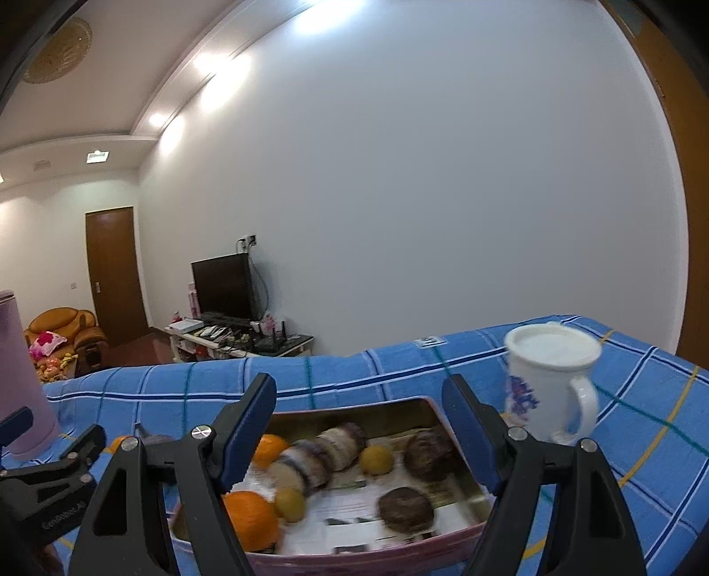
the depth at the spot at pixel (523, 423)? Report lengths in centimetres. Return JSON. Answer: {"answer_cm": 20.2}
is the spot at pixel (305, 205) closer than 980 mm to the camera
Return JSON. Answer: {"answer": false}
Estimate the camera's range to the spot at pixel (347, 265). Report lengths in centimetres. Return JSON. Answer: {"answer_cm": 137.5}
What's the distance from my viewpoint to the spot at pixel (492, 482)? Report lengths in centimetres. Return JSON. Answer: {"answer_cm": 5.9}
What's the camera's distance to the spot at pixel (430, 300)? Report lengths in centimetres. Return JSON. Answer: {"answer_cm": 119.8}
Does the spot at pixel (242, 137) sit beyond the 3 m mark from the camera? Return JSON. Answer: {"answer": false}
